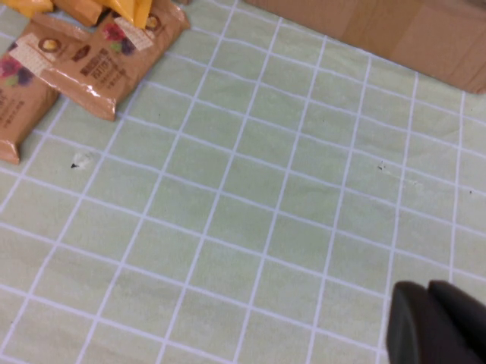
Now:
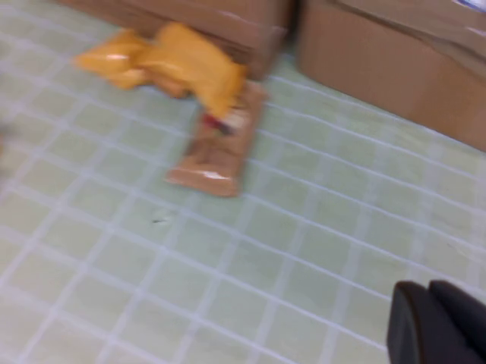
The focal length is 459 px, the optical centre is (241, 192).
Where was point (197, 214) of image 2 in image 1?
[117, 155]
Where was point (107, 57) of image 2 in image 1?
out of view
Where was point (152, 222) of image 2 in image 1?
[67, 167]
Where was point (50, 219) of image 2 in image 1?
out of view
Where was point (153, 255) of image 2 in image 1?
[71, 202]
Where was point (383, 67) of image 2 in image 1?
out of view
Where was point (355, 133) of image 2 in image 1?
[285, 58]
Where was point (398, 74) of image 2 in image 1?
out of view
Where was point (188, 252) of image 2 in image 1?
[109, 197]
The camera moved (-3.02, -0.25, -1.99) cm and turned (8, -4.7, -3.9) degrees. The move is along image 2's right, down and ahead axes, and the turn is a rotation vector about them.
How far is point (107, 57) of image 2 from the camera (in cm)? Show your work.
Match in image 1: out of view, so can't triangulate
Depth ~ 45.8 cm
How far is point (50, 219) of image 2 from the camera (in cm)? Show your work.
Match in image 1: out of view, so can't triangulate
Depth ~ 38.6 cm
